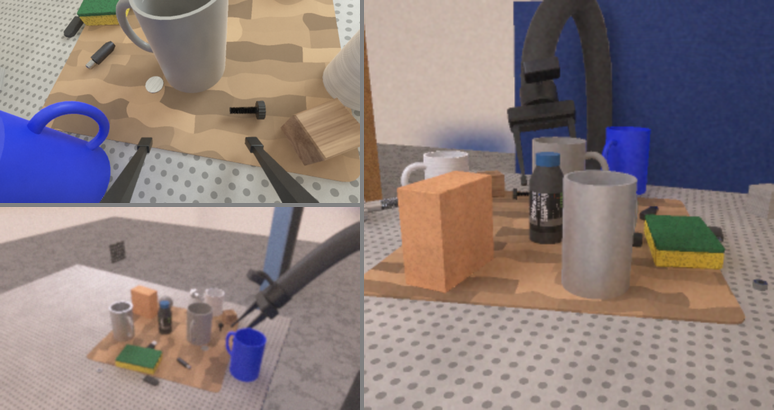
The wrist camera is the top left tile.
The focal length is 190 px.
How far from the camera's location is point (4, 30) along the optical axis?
1.199ft

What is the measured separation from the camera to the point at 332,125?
0.477 ft

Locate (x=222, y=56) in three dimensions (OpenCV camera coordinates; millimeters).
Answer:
(44, -47, 192)

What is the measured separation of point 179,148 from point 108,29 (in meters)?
0.229

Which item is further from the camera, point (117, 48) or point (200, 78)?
point (117, 48)

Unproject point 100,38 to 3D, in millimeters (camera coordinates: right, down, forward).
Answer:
(-128, -102, 298)

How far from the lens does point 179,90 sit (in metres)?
0.227

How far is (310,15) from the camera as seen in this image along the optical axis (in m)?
0.240

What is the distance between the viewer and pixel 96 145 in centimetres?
18.8

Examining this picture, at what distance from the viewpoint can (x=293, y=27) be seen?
23.7 centimetres

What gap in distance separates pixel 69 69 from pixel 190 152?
0.224 metres

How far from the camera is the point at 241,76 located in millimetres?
222

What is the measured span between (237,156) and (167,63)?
115mm

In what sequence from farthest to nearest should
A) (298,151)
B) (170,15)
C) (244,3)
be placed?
(244,3) > (170,15) > (298,151)

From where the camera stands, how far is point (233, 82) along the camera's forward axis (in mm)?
221

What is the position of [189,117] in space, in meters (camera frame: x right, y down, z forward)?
(0.011, 0.019, 0.212)

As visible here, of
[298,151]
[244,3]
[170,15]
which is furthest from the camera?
[244,3]

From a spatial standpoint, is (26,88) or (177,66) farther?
(26,88)

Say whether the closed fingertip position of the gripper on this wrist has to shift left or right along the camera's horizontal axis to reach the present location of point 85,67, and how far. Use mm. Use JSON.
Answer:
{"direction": "left", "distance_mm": 159}

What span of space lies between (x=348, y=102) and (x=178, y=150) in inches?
6.88

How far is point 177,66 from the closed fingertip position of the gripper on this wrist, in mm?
73

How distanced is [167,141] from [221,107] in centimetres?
7.2

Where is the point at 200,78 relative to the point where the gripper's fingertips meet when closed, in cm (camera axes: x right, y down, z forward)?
(0.4, -6.2, 2.1)

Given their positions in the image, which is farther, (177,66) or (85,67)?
(85,67)

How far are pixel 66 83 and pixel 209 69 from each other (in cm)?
21.2

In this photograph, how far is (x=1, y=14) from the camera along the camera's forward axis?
1.286 ft
